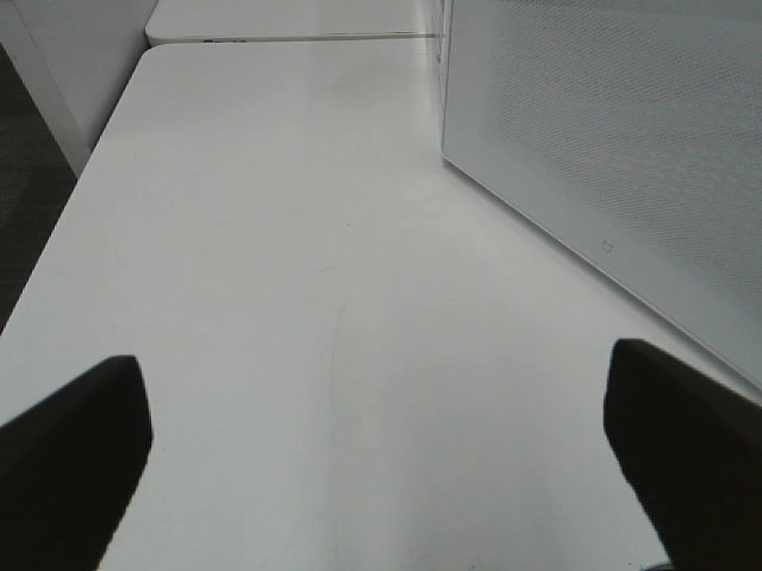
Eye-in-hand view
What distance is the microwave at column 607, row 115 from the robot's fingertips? That's about 282 mm.
